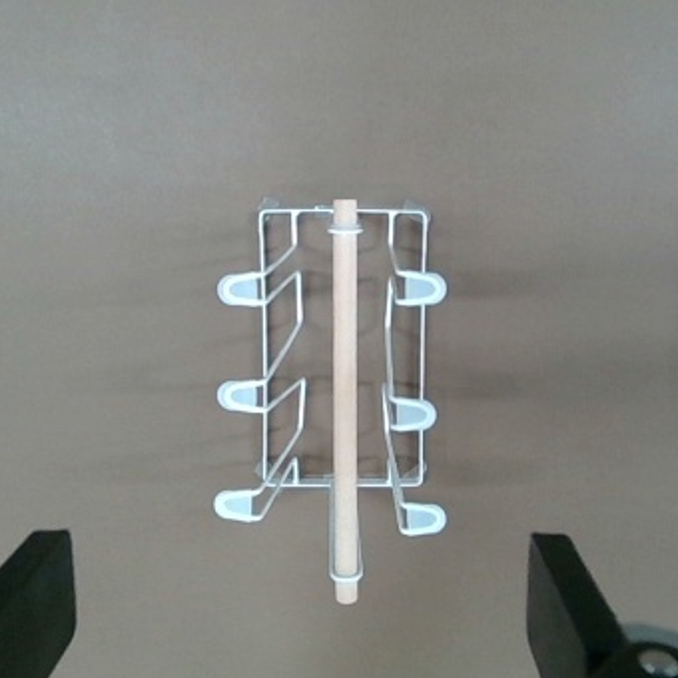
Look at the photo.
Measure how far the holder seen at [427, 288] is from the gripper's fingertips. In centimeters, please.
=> 35.6 cm
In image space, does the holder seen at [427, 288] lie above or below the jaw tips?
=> above
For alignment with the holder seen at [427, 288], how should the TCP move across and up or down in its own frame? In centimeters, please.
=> 6.1 cm to the right, 3.2 cm up
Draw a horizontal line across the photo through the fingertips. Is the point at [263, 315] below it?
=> no
